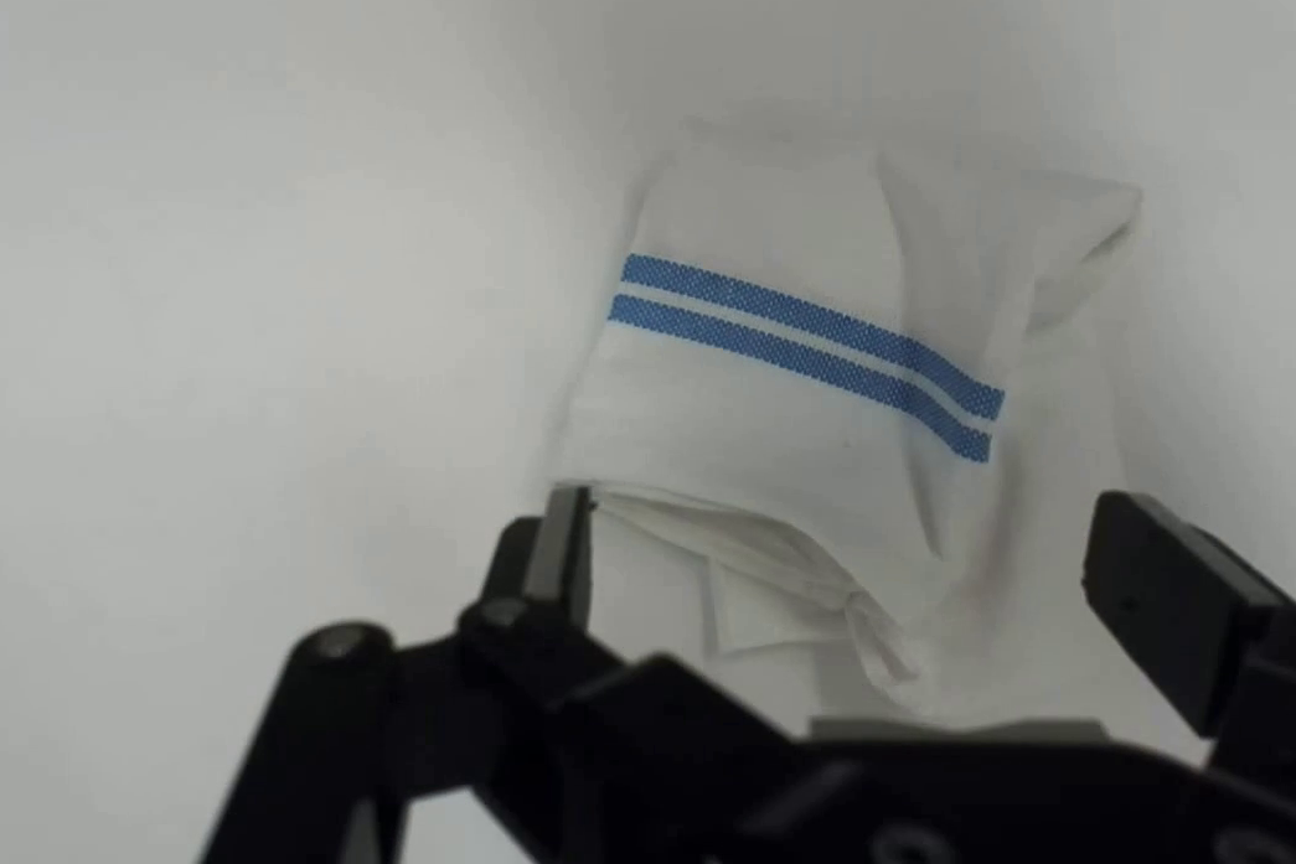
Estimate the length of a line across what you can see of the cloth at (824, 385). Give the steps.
Real span ≈ 19.8 cm
Edges: (729, 649), (910, 149)
Span in pixels = √((910 − 729)² + (649 − 149)²) = 532 px
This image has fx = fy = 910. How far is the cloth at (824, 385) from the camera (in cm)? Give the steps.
Distance = focal length × real span / span in pixels = 910 × 19.8 / 532 = 33.9 cm
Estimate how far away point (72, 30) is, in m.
0.36
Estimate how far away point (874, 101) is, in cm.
32.3
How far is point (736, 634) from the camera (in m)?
0.35
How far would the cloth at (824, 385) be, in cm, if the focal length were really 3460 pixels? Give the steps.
Distance = focal length × real span / span in pixels = 3460 × 19.8 / 532 = 128.8 cm
